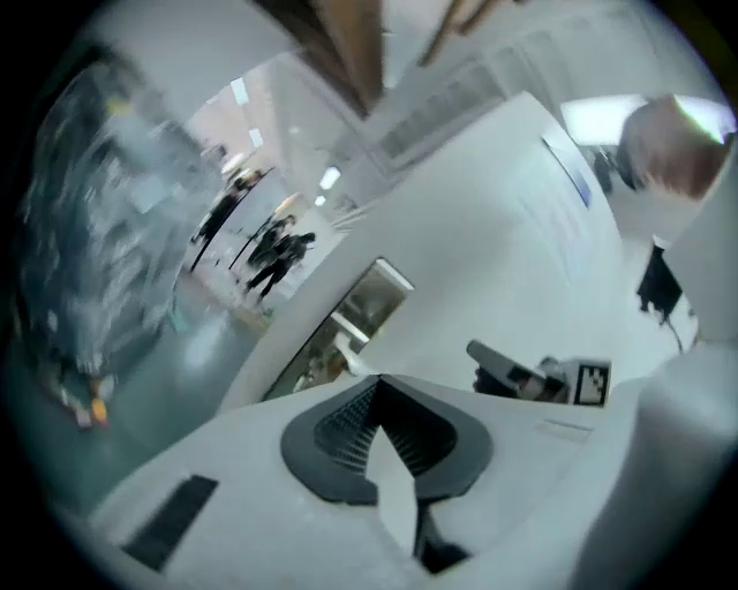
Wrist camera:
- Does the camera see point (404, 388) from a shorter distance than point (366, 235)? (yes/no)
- Yes
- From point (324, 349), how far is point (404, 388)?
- Approximately 6.7 inches
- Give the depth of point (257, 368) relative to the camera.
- Approximately 8.9 inches
